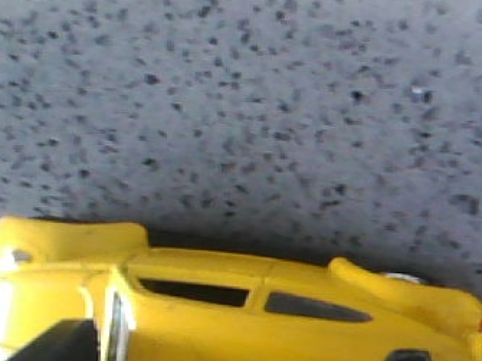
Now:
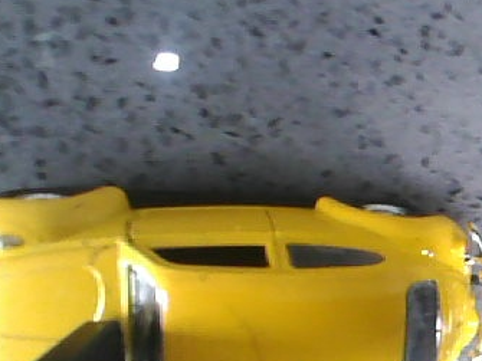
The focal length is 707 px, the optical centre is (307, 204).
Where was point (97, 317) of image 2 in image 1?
moved
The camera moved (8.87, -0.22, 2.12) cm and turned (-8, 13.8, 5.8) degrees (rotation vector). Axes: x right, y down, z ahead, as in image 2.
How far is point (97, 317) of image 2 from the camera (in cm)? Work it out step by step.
Same point in image 1: it moved, so can't triangulate
Estimated depth ≈ 11.4 cm
